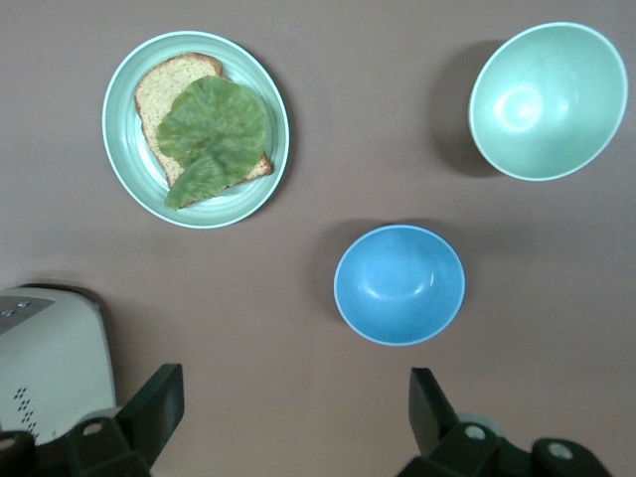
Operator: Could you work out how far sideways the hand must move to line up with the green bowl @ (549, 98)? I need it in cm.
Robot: right: 23.7cm
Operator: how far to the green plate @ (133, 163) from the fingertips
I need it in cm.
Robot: 35.7cm
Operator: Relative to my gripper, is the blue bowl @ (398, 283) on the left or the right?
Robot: right
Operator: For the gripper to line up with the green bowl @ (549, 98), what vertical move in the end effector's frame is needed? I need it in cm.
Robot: up: 18.6cm
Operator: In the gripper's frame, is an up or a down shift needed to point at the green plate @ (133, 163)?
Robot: up
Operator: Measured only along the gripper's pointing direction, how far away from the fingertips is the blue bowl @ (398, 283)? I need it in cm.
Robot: 28.3cm
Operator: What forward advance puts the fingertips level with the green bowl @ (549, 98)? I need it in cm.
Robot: 23.3cm
